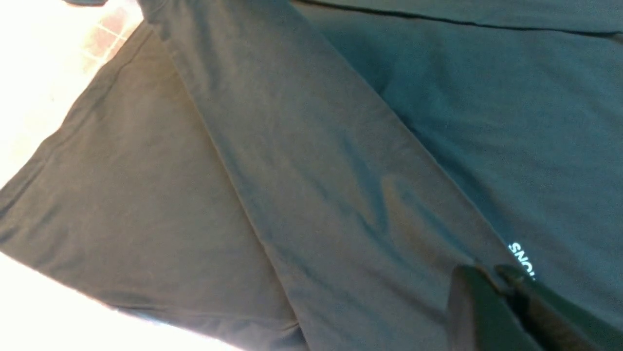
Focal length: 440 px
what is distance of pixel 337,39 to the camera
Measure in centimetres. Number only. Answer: 48.8
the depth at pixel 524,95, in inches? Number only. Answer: 16.3
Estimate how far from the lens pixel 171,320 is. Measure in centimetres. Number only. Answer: 36.8
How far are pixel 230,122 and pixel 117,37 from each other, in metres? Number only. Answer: 0.222
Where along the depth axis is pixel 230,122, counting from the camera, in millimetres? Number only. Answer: 452
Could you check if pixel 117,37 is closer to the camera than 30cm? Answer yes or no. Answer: no
